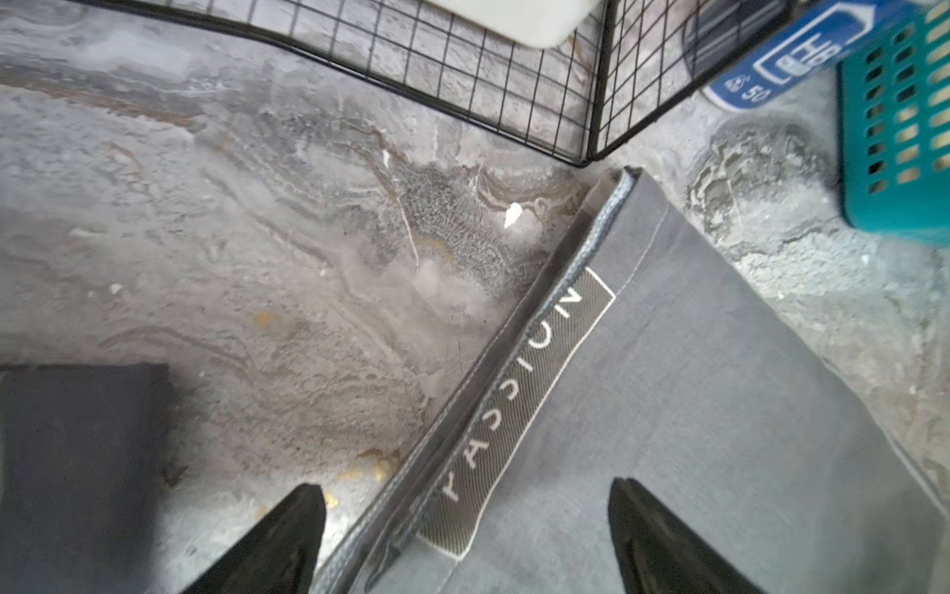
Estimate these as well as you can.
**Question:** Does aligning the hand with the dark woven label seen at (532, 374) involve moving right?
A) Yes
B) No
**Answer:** A

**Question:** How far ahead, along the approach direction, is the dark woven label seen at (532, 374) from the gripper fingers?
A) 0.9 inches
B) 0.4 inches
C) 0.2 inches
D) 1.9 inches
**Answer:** D

